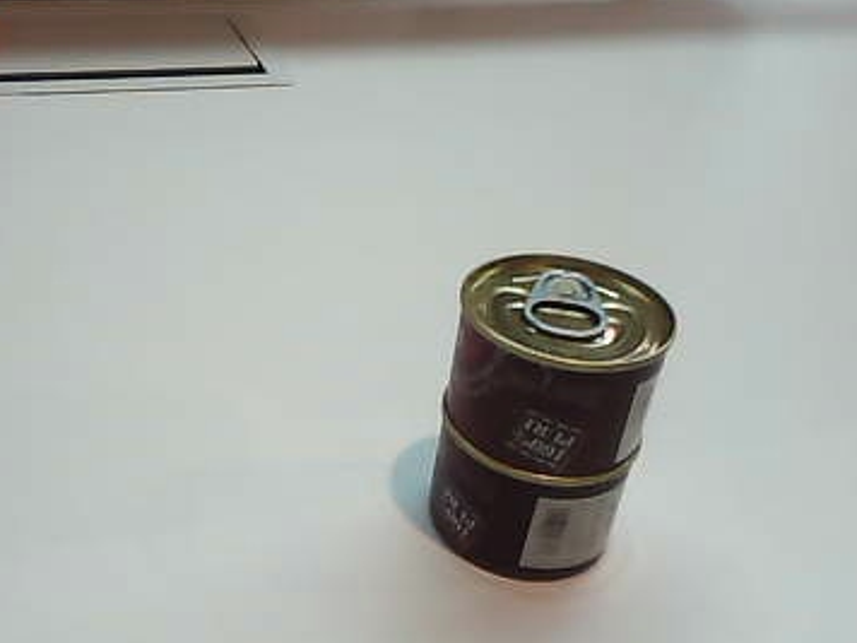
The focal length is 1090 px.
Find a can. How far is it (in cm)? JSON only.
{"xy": [562, 347], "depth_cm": 26.2}
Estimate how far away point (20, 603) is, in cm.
28.0
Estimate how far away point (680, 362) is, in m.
0.392
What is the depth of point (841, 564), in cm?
31.2
